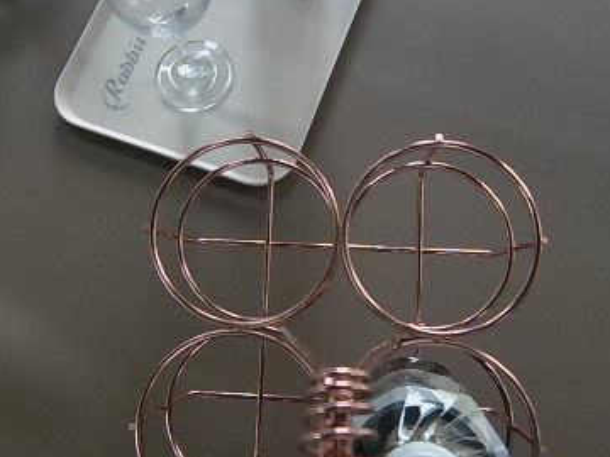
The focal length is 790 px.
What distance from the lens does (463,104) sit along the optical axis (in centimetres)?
62.5

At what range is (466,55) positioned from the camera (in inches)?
25.07

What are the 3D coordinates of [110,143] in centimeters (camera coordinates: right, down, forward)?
(-15.9, -7.0, 63.6)

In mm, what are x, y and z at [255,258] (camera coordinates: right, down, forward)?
(-38, 23, 605)

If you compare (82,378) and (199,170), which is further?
(199,170)

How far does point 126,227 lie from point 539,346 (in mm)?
318

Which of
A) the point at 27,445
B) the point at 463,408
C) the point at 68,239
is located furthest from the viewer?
the point at 68,239

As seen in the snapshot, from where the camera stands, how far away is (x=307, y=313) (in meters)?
0.584

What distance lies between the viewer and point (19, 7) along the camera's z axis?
2.234 ft

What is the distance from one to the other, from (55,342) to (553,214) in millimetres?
382

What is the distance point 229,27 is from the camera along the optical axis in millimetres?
657

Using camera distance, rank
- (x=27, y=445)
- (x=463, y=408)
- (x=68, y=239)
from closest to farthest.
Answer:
(x=463, y=408)
(x=27, y=445)
(x=68, y=239)

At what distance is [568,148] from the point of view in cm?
60.9

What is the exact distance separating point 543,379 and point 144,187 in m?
0.328

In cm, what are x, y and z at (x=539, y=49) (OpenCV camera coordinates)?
(18.8, -14.4, 63.5)

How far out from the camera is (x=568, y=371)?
559mm

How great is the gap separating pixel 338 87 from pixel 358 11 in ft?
0.241

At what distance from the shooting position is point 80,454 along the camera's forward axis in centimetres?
56.3

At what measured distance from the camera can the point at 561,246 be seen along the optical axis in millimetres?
586

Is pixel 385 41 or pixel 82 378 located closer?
pixel 82 378

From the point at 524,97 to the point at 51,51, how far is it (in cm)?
39.7

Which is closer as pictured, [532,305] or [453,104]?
[532,305]

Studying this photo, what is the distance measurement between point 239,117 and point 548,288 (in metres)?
0.268
